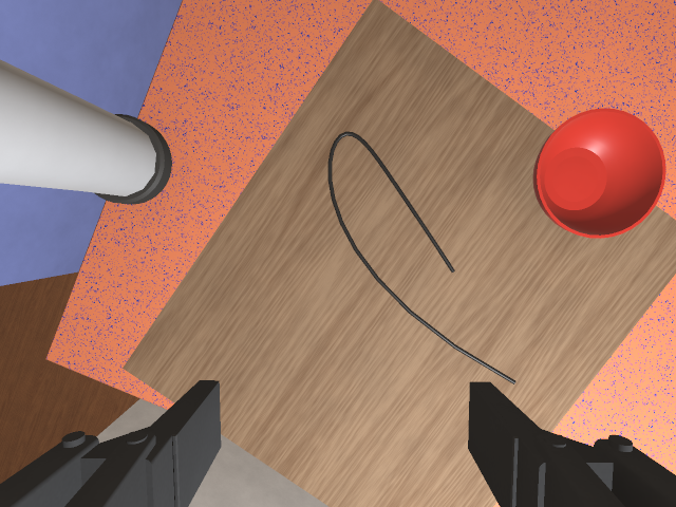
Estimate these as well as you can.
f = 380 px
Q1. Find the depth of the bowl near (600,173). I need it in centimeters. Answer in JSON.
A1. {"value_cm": 39.6}

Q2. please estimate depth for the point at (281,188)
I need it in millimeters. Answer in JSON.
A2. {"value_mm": 403}

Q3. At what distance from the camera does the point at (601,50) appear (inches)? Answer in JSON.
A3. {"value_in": 15.4}

